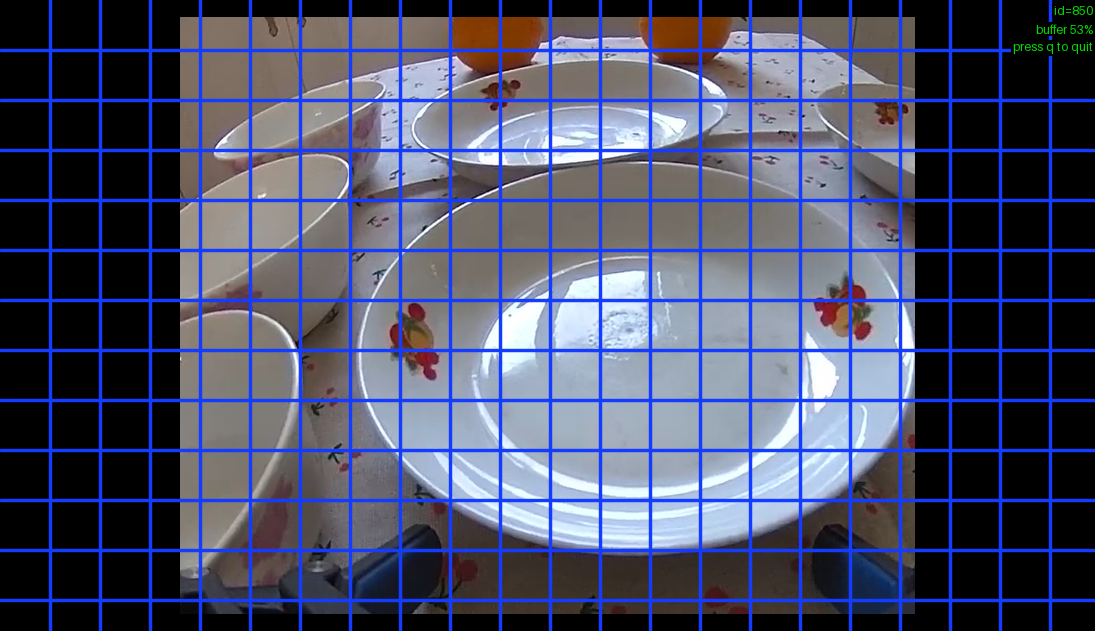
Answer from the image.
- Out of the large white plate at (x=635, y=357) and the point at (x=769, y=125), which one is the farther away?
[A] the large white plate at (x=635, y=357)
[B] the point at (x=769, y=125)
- B
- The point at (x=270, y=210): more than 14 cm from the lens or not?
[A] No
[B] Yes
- B
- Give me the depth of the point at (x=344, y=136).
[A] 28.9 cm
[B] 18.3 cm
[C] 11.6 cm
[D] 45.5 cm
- A
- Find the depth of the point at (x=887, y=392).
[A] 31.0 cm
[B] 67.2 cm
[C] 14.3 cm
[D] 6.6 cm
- C
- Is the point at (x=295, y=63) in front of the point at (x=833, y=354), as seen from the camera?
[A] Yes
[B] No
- B
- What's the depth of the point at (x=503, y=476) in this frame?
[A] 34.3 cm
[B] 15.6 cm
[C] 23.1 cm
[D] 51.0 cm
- B
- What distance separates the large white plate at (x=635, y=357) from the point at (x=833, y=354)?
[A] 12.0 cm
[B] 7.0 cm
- B
